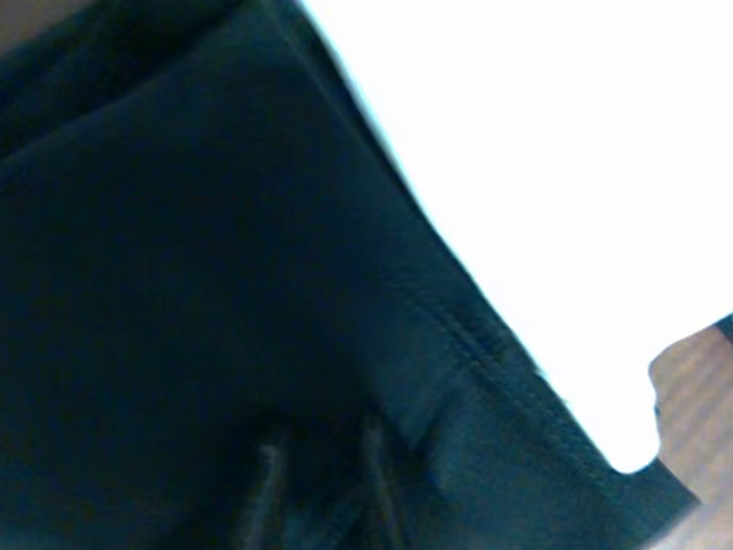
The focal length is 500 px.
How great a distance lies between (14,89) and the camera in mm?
83

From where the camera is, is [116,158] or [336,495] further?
[116,158]

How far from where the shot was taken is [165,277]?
0.302 ft

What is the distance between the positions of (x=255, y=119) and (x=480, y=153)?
45mm

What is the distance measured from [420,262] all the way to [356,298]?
0.049 ft

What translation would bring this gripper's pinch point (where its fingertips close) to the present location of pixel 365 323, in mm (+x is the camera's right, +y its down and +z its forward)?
(8, -25, 5)

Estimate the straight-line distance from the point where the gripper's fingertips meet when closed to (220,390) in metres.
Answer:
0.024

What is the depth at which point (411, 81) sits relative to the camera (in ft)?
0.317

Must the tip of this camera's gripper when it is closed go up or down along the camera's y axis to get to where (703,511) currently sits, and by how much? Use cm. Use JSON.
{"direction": "down", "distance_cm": 2.0}

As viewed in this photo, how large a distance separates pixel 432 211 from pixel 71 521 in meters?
0.095

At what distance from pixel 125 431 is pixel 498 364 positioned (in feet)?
0.251

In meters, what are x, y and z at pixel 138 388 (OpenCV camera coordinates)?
(-0.044, 0.022, 0.093)

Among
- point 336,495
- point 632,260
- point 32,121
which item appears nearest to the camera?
point 336,495

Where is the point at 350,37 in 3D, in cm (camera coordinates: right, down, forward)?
(-0.3, -4.5, 9.4)

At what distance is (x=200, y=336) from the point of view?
0.094 metres

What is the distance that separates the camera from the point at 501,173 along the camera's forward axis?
101mm

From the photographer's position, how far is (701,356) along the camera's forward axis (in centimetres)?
11.4

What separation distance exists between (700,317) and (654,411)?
2.3 centimetres

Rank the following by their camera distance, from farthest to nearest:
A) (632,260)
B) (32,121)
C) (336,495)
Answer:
(632,260)
(32,121)
(336,495)

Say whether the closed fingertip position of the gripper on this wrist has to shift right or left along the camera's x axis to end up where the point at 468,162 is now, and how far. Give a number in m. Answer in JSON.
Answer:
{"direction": "right", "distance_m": 0.028}

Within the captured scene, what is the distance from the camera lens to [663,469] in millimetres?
117

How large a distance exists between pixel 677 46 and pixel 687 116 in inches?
0.55

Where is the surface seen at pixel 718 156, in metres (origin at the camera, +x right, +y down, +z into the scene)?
(0.072, -0.024, 0.107)

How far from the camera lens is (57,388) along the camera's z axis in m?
0.090

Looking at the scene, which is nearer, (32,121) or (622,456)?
(32,121)

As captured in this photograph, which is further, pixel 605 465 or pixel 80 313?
pixel 605 465

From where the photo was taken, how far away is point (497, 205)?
0.102m
